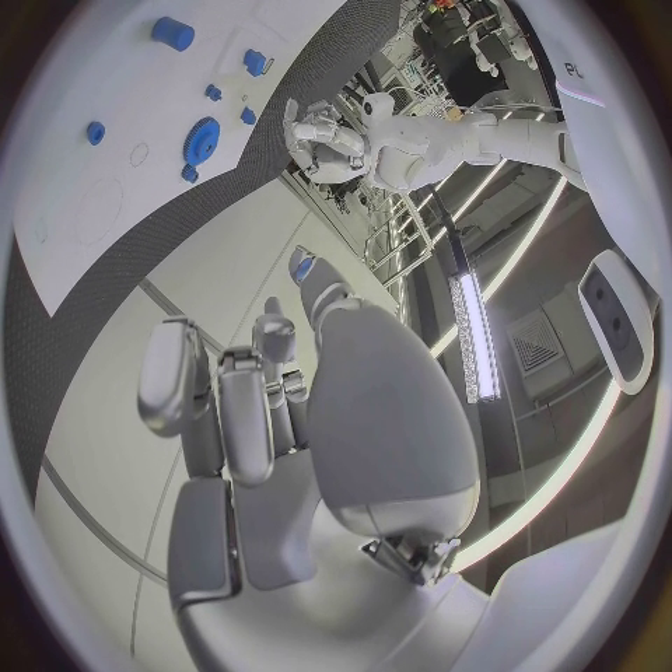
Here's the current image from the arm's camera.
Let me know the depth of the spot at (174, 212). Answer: 26.2 centimeters
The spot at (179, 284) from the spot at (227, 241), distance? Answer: 40.1 centimeters
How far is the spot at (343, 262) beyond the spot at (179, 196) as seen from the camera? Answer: 137.6 centimeters
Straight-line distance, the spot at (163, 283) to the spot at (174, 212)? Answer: 88.8 centimeters
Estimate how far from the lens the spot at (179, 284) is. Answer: 91.8 centimeters
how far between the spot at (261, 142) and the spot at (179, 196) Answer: 23.1 centimeters
